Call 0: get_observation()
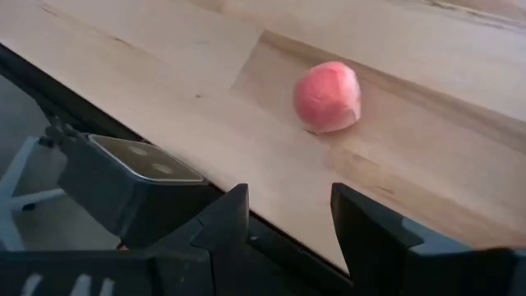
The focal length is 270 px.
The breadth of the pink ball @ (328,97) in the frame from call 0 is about 3 centimetres.
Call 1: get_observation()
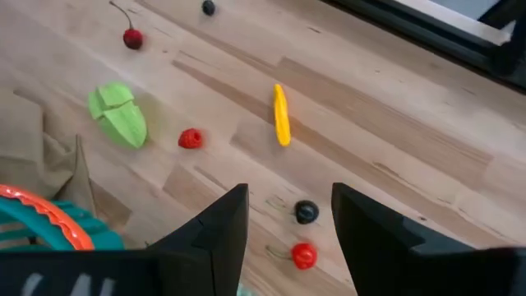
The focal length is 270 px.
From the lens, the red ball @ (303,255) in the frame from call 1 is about 27 centimetres away.
